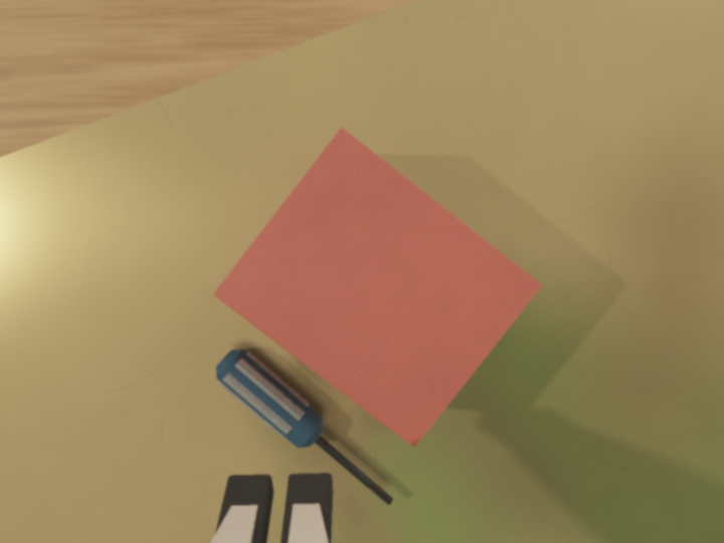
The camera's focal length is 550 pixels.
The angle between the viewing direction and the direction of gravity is 3°.
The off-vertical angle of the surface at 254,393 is 82°.
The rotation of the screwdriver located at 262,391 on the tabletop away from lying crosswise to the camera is 42°.
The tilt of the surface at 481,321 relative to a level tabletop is 0°.
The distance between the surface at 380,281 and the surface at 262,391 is 0.07 m.
